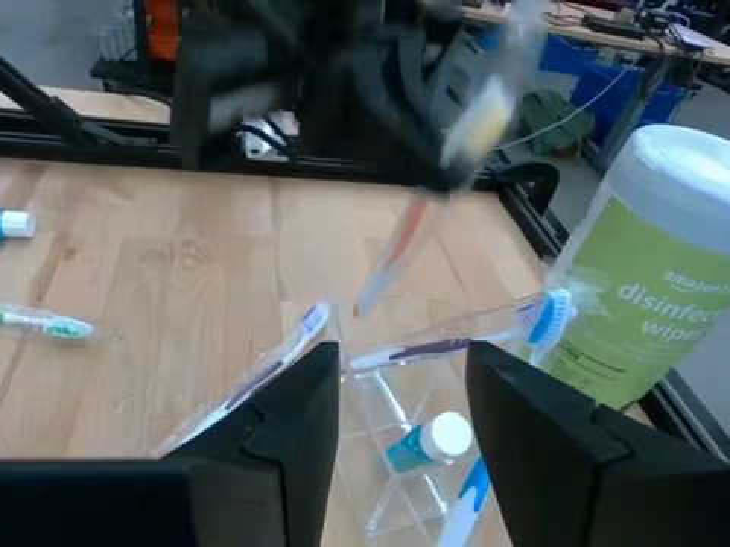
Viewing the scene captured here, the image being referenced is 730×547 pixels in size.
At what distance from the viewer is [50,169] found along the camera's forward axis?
507 mm

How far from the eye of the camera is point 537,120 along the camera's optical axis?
9.754 ft

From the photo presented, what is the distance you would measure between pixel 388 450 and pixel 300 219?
0.278 metres

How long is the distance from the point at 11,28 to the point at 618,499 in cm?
347.4

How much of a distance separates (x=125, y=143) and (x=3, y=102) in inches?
6.89

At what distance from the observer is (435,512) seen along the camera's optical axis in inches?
12.52

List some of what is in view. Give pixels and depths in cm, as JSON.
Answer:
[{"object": "teal tube", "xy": [417, 445], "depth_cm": 29.8}]

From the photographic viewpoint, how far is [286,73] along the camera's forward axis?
0.214 meters

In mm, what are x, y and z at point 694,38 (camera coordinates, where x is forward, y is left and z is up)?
(2288, -1519, 1085)

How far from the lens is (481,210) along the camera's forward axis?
24.49 inches

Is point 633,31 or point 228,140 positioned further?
point 633,31

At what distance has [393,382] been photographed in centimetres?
39.1

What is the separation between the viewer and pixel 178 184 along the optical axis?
0.533 m

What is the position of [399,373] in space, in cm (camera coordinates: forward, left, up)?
(39.9, -2.7, -8.1)

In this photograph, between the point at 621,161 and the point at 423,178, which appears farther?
the point at 621,161

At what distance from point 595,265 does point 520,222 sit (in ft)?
0.976

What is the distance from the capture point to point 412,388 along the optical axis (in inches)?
15.39

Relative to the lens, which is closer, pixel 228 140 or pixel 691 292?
pixel 228 140
